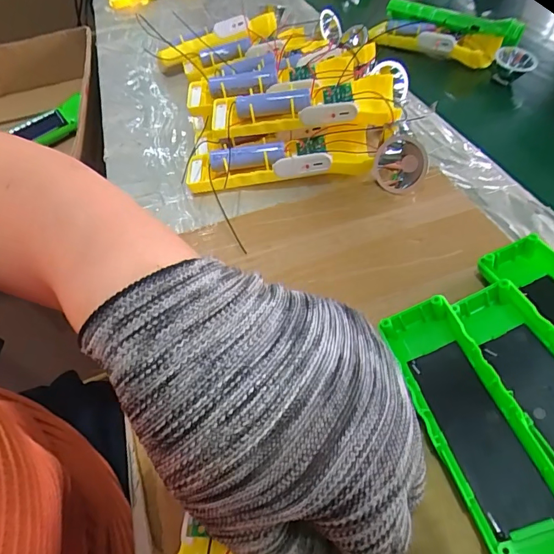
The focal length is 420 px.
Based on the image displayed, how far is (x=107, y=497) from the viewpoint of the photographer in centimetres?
30.3

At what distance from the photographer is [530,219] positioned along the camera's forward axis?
31.8 centimetres

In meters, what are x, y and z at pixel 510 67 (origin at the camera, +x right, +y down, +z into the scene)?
(0.250, -0.224, 0.448)

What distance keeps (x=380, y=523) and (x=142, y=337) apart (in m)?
0.088

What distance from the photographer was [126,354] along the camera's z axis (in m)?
0.127

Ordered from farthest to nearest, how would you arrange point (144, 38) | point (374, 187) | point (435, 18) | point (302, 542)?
point (144, 38) > point (435, 18) > point (374, 187) > point (302, 542)

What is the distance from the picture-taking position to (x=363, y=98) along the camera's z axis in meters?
0.349

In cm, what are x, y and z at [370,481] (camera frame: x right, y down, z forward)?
(2.6, 5.6, 11.5)

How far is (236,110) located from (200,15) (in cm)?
49.8

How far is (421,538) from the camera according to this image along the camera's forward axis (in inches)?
7.42

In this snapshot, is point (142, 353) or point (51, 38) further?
point (51, 38)

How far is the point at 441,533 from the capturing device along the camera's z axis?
0.190 m

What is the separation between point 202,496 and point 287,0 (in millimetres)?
747

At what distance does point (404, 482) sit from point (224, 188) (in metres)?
0.294

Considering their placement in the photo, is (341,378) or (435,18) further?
(435,18)

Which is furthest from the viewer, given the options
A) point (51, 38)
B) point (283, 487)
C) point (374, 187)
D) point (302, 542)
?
point (51, 38)

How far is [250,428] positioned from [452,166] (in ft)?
1.072

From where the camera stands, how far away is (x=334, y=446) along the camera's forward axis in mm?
115

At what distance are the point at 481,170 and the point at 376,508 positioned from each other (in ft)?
1.048

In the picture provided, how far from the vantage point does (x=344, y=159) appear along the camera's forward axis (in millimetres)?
352

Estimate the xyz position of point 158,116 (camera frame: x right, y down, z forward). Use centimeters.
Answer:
(-13.8, -18.6, 48.6)

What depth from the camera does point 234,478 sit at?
0.116m

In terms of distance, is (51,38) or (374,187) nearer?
(374,187)
